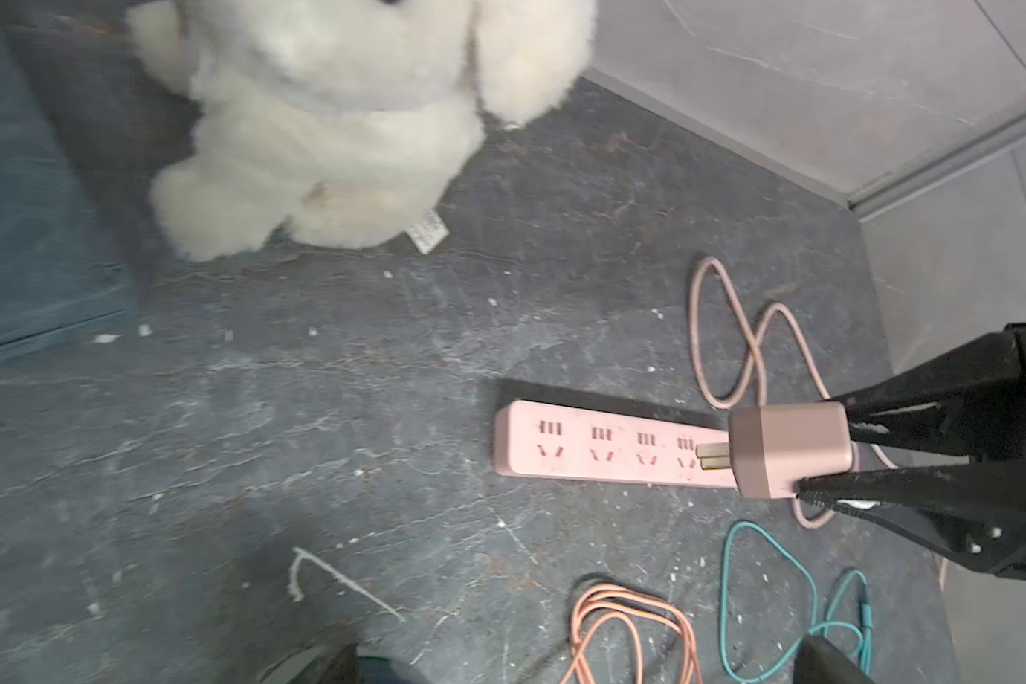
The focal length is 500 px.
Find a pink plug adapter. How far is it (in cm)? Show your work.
Position in the image: (786, 447)
Edges: (773, 405), (779, 498)
Size in pixels = sqrt((779 - 773)^2 + (498 - 405)^2) = 93 px
Real size: about 3.6 cm
Distance = focal length * real size / size in pixels = 500 * 3.6 / 93 = 19.4 cm
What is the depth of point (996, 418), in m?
0.189
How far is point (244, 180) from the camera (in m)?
0.231
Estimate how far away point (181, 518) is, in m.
0.233
